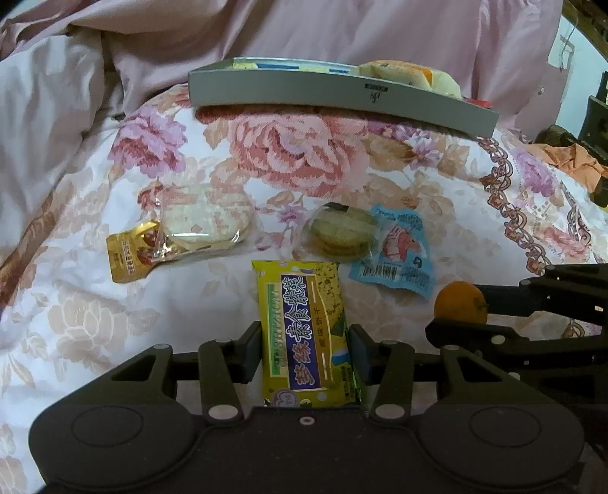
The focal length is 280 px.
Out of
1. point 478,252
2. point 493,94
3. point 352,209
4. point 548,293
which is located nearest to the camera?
point 548,293

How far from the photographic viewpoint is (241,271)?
7.68 inches

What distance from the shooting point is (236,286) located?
0.610 feet

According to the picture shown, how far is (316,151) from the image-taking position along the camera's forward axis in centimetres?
27.8

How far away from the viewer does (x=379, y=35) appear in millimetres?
421

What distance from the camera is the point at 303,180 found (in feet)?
0.893

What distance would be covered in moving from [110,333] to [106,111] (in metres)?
0.356

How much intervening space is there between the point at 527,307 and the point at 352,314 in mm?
116

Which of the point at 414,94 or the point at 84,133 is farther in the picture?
the point at 84,133

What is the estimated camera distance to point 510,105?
534 mm

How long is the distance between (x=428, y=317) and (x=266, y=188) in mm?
183

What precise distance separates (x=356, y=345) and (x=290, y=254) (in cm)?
10.4

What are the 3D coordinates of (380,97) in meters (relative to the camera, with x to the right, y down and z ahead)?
(0.072, -0.162, 0.239)

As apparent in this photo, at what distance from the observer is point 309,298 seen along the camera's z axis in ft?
0.513

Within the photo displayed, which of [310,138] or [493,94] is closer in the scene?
[310,138]

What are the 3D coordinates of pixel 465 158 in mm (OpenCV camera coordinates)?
(189, -123, 285)

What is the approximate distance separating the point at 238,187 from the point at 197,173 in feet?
0.170

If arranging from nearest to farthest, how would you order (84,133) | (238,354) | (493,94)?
(238,354), (84,133), (493,94)

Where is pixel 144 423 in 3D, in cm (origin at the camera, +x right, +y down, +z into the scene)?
(-3.7, 3.7, 4.9)

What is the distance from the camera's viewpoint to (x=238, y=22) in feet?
1.100

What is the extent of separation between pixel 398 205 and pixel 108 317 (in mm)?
265

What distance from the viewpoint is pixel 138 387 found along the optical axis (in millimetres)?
61

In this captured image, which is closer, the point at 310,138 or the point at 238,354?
the point at 238,354
